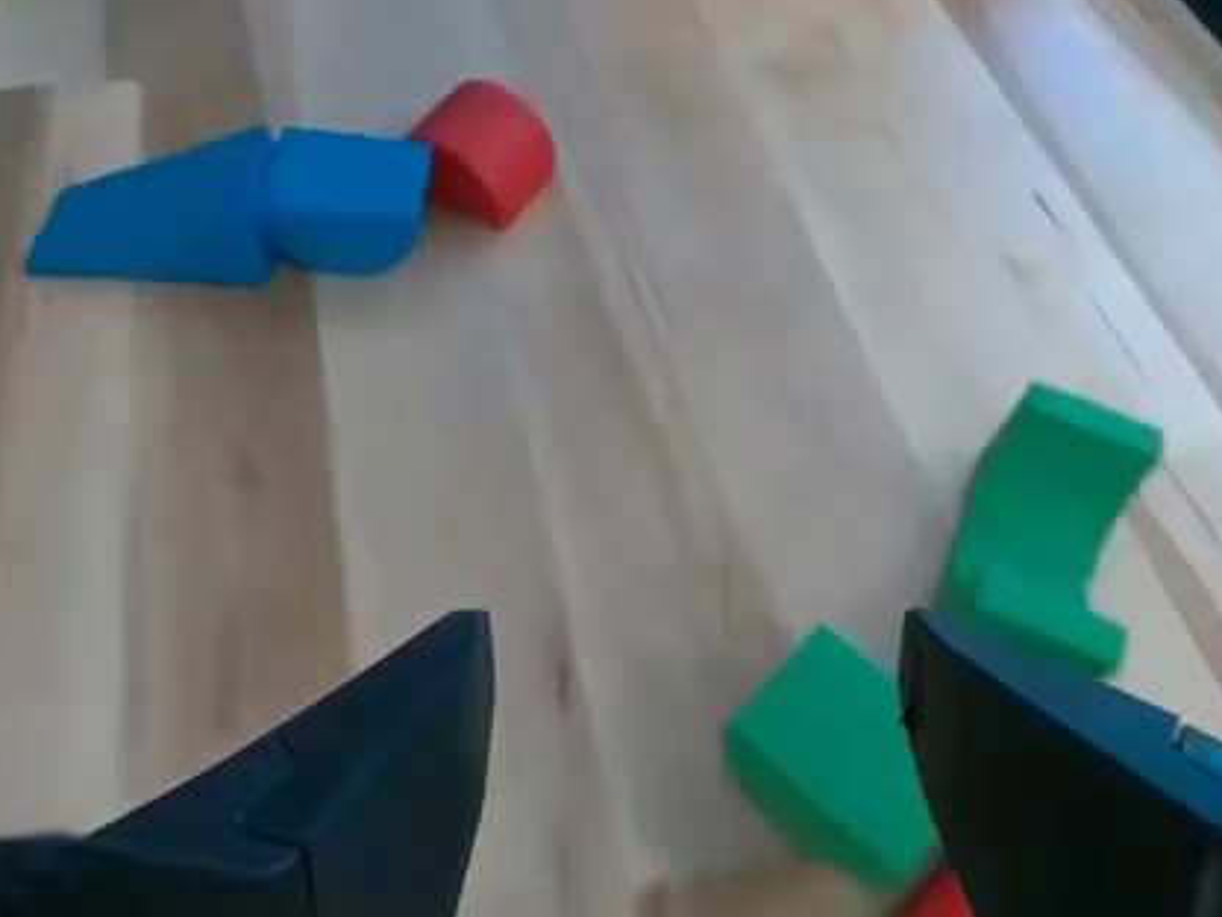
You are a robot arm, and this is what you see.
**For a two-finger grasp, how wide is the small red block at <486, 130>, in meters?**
Approximately 0.036 meters.

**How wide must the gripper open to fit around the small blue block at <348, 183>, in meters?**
Approximately 0.036 meters.

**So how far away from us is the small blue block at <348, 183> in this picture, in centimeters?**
Roughly 23.2 centimeters.

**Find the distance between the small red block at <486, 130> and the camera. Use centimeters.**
Approximately 25.0 centimeters.

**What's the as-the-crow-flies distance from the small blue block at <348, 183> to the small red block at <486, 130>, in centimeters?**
Somewhere around 4.1 centimeters.

